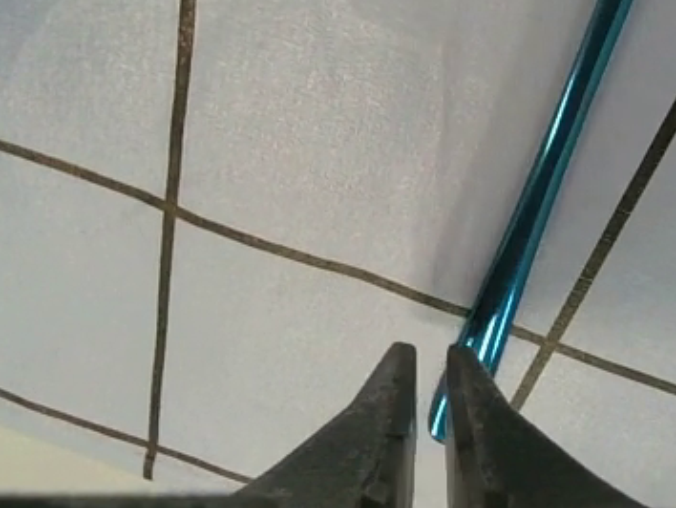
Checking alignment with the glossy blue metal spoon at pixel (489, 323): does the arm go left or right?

Measured against the claw, the glossy blue metal spoon at pixel (489, 323) lies right.

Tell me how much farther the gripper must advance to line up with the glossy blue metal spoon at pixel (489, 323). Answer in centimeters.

The fingertips would draw level with the glossy blue metal spoon at pixel (489, 323) after a forward move of 0.6 cm.

